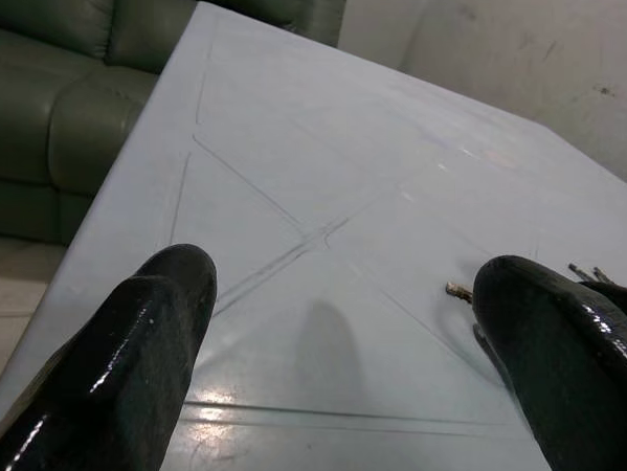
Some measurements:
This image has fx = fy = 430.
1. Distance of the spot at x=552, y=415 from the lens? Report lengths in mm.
Around 73 mm.
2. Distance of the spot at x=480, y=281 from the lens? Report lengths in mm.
Around 101 mm.
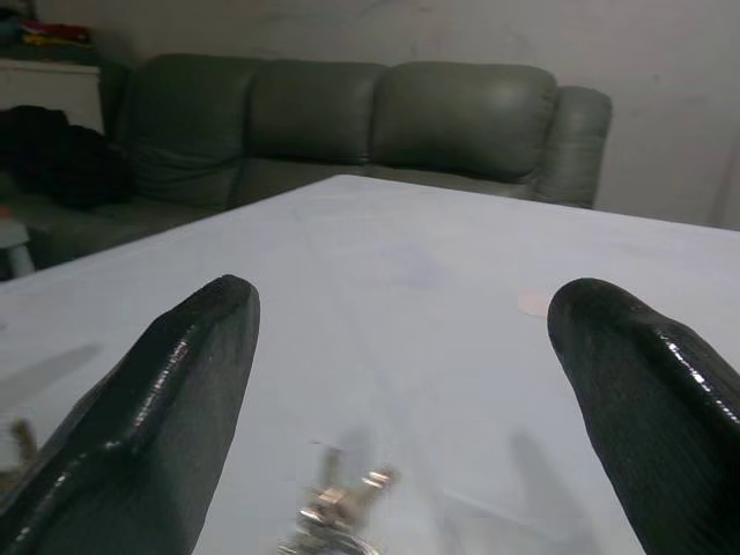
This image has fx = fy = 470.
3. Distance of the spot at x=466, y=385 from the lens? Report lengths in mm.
Around 258 mm.
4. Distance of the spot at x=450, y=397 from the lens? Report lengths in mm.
Around 247 mm.
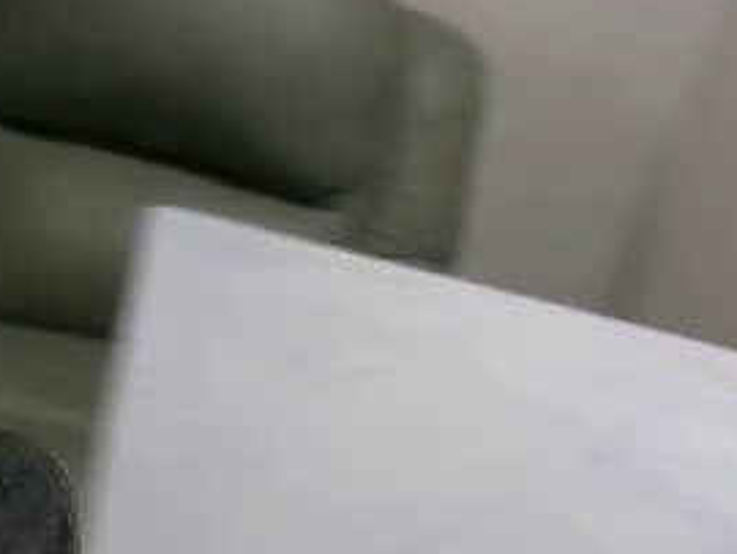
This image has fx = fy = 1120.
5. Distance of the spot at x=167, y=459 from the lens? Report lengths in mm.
Around 395 mm.
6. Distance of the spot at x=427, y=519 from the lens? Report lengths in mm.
Around 409 mm.
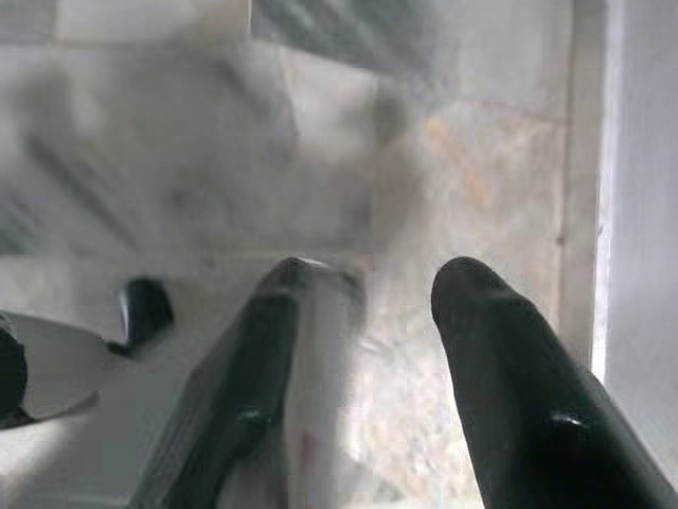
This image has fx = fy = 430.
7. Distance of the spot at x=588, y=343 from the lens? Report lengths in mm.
Around 591 mm.
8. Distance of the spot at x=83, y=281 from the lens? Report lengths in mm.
Around 644 mm.
